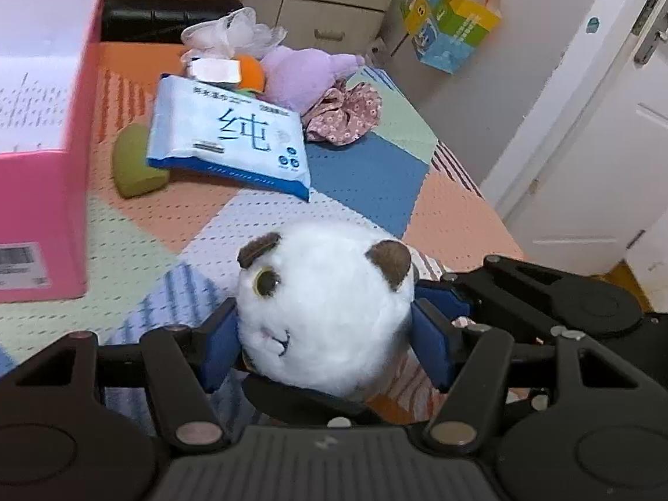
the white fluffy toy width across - 6.0 cm
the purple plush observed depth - 37.8 cm
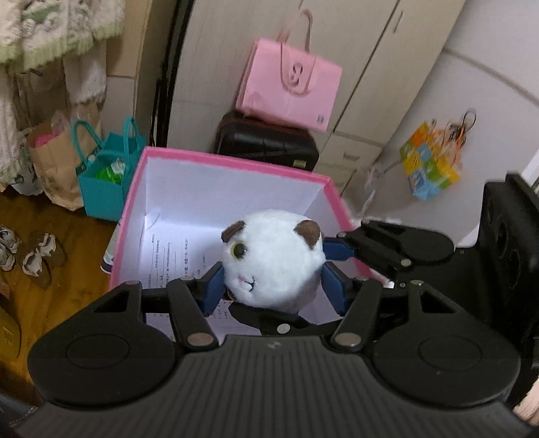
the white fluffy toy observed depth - 13.9 cm
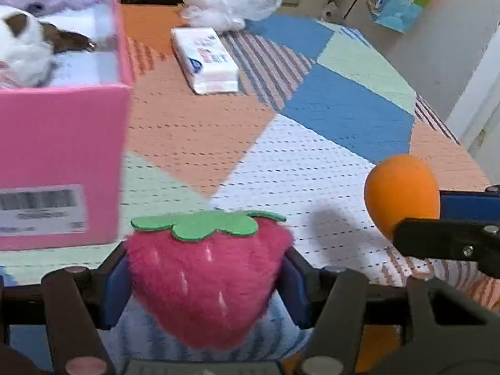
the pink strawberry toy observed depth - 12.6 cm
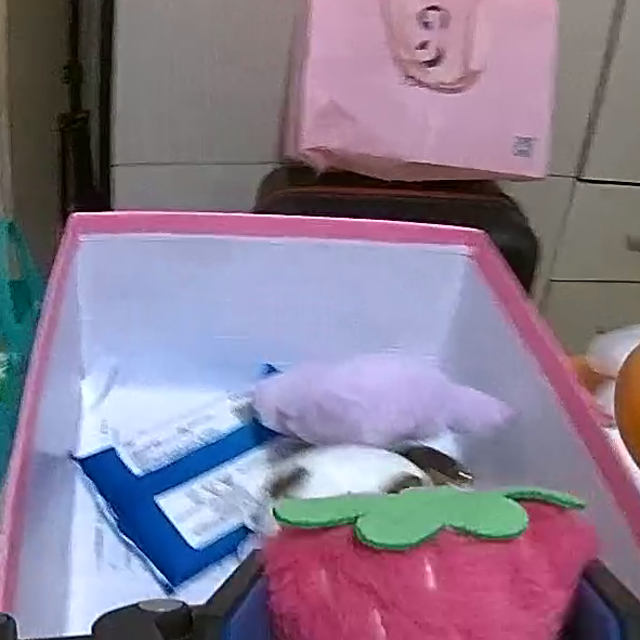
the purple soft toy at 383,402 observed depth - 32.7 cm
